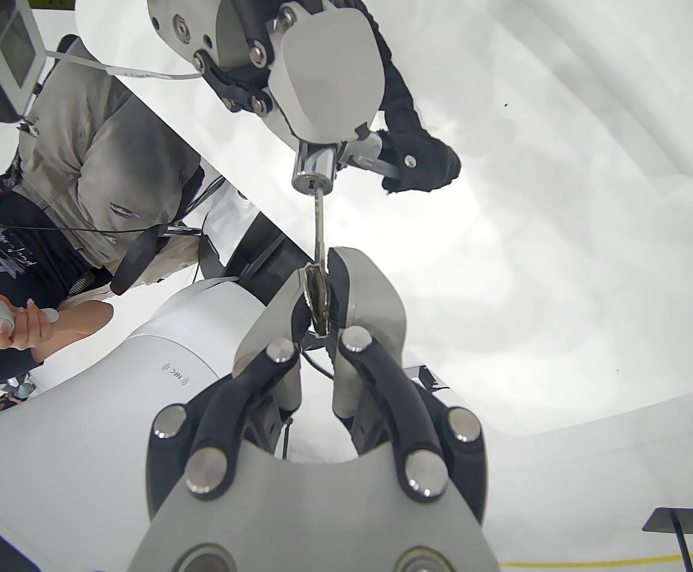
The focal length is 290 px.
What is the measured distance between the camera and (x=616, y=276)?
1.089 feet

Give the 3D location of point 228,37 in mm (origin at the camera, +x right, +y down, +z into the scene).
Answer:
(-53, -111, 117)

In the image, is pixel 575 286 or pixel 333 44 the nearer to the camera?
pixel 333 44

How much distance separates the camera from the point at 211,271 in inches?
37.58

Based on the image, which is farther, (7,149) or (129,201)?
(7,149)

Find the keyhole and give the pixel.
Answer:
(311, 186)

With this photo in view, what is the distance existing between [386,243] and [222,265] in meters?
0.687

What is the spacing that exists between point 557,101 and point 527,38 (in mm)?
63

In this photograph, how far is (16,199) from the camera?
565 mm

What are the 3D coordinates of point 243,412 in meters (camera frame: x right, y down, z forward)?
(-0.025, 0.030, 0.070)

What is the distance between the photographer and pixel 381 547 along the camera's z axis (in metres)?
0.051

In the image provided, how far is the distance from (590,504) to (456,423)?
236.8 cm

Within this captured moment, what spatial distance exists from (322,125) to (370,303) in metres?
0.075

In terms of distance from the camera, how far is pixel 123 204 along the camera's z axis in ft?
1.960

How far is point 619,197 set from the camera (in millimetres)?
289

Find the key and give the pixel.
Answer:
(319, 221)

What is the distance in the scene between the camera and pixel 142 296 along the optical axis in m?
1.818

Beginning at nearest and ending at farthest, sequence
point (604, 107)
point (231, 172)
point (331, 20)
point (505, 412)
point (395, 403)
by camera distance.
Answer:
point (395, 403) → point (331, 20) → point (604, 107) → point (231, 172) → point (505, 412)

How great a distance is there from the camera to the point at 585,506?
164.1 cm
